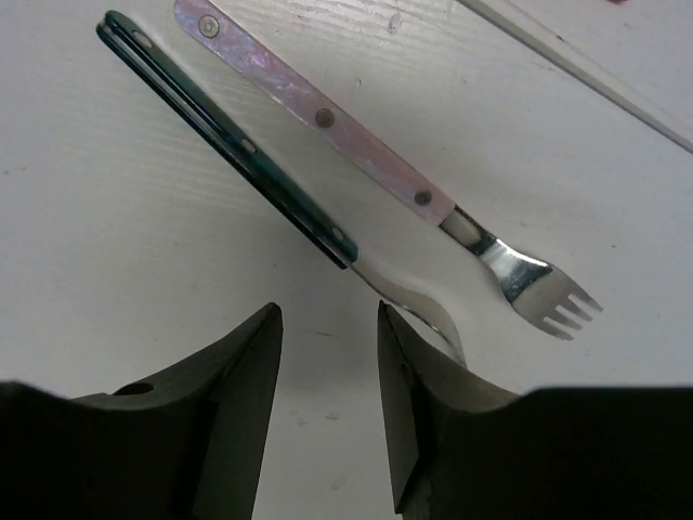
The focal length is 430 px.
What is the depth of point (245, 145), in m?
0.154
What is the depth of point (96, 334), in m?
0.189
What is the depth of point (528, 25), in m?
0.145
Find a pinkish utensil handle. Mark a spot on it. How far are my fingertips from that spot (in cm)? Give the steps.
Where the fingertips would meet: at (328, 313), depth ~ 14.9 cm
Pinkish utensil handle: at (198, 16), depth ~ 13.8 cm
Ahead = object depth - fingertip depth = 13.8 - 14.9 = -1.1 cm
Right of the fingertips ~ -4.2 cm
Down from the fingertips ~ -9.9 cm
Distance = sqrt(ahead**2 + right**2 + down**2) = sqrt((-1.1)**2 + (-4.2)**2 + (-9.9)**2) = 10.8 cm
